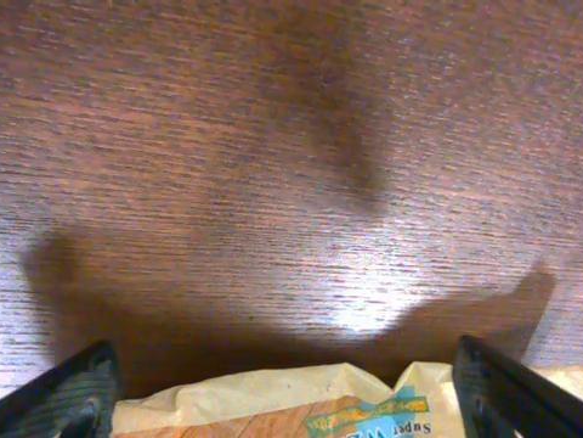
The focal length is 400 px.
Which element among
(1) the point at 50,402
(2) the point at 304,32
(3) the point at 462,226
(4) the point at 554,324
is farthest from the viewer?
(4) the point at 554,324

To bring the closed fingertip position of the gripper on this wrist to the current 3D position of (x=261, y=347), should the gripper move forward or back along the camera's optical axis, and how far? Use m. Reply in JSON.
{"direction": "forward", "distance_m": 0.033}

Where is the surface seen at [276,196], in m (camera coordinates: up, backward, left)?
(0.006, -0.106, 0.004)

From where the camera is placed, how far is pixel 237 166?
0.101 metres

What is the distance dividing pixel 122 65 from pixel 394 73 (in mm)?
64

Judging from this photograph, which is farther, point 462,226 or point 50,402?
point 462,226

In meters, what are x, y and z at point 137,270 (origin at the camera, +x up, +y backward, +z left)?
(-0.015, -0.111, 0.044)

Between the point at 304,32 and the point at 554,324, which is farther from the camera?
the point at 554,324

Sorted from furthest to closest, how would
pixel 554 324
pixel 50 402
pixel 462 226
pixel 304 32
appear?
pixel 554 324 → pixel 462 226 → pixel 304 32 → pixel 50 402

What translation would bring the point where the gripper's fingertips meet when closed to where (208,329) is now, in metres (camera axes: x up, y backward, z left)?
(0.000, -0.028, 0.025)

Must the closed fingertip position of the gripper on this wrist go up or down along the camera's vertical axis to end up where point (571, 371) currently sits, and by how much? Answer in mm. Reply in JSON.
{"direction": "down", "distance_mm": 22}

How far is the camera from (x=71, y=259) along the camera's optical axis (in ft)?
0.353

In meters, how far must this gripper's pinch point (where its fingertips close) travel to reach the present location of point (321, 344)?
0.038

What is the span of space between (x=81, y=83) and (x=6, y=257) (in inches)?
2.08

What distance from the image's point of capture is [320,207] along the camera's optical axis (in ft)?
0.358

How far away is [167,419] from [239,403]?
2.1cm

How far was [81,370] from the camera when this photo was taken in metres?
0.079

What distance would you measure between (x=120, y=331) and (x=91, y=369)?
1.51 inches

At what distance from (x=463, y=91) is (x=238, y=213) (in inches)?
2.60

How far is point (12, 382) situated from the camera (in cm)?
12.3

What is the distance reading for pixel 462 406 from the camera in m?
0.091

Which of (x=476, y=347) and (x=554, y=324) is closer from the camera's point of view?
(x=476, y=347)

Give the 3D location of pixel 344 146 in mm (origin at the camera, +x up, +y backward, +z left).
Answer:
(19, -103, -14)

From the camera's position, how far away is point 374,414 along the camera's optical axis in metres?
0.117

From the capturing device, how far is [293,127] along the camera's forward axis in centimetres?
9.9

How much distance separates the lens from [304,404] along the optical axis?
0.114 m

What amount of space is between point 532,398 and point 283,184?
0.070m
